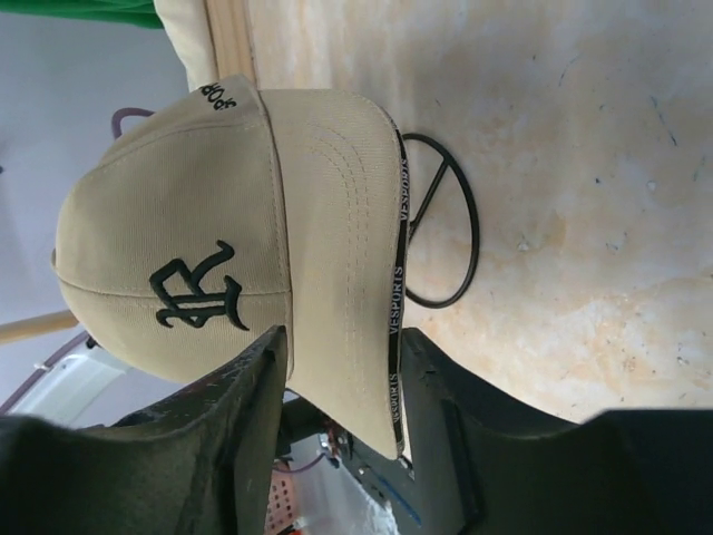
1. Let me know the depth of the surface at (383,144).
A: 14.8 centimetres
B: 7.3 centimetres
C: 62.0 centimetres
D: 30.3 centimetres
A
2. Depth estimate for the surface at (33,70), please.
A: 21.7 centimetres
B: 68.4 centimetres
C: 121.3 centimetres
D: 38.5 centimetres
B
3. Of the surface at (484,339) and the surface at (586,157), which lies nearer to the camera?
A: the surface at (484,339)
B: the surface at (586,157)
B
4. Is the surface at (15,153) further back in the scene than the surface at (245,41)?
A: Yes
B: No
A
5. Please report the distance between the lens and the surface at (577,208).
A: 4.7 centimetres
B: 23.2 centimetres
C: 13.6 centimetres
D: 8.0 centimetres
B
